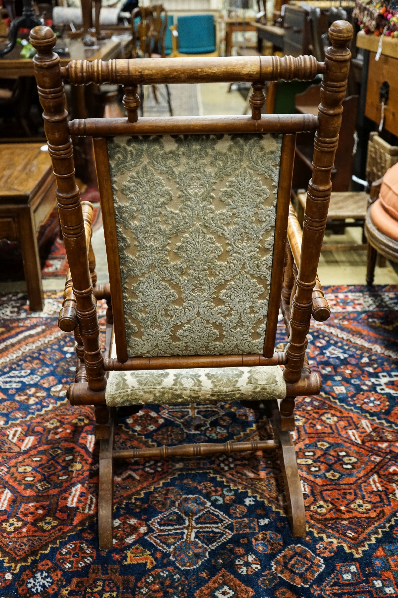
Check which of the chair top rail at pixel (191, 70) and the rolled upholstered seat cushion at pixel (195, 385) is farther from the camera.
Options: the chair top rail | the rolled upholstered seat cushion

the rolled upholstered seat cushion

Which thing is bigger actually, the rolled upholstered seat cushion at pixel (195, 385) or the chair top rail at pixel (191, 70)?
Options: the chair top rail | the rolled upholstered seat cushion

the chair top rail

